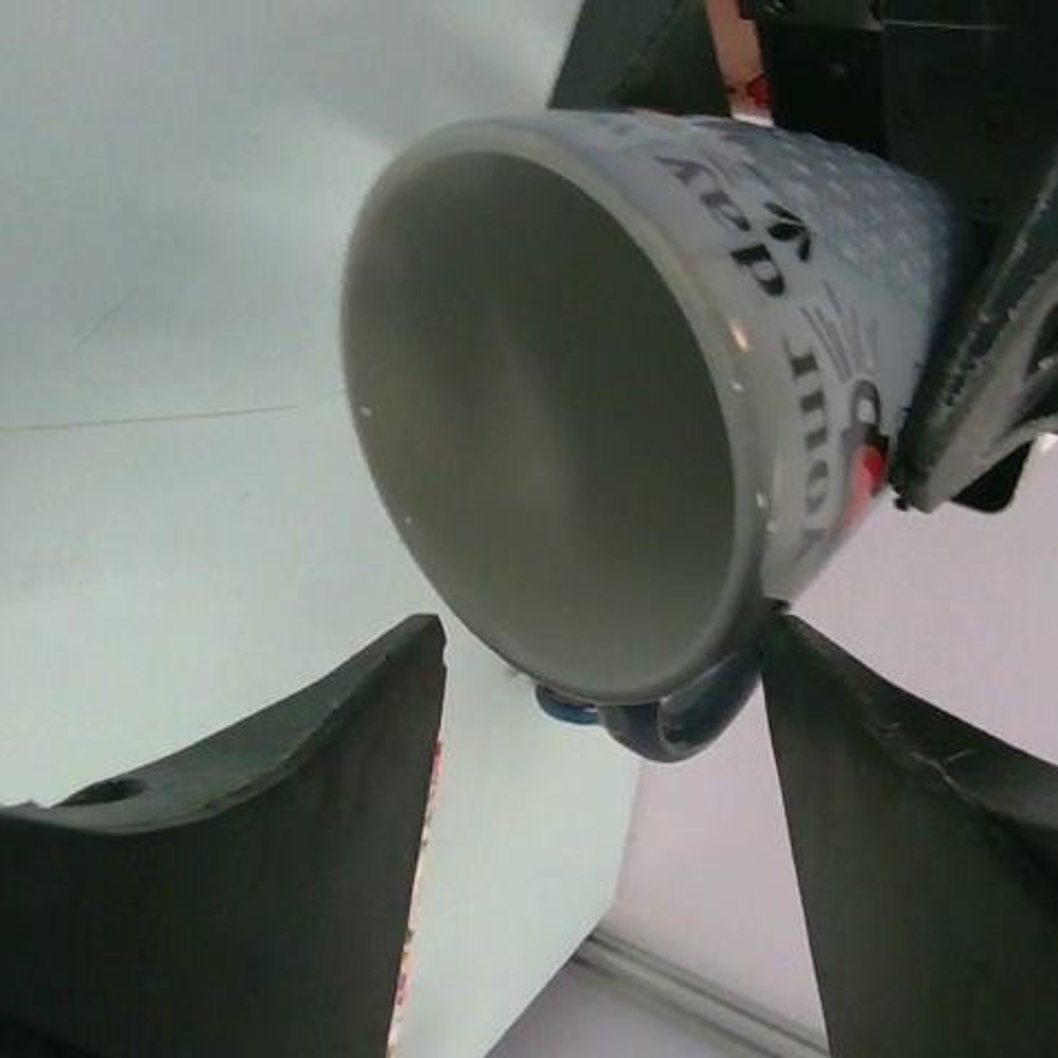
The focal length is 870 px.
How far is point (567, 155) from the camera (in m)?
0.079
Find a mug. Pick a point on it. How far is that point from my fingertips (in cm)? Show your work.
Where the fingertips would meet: pixel (599, 631), depth ≈ 14.9 cm
Mug: pixel (638, 336), depth ≈ 13.4 cm
Forward = object depth − fingertip depth = 13.4 − 14.9 = -1.5 cm
Right of the fingertips ≈ 0.6 cm
Down from the fingertips ≈ -4.7 cm
Straight-line distance = √(forward² + right² + down²) = √((-1.5)² + 0.6² + (-4.7)²) = 5.0 cm
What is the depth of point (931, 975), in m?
0.070
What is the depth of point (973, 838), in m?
0.061
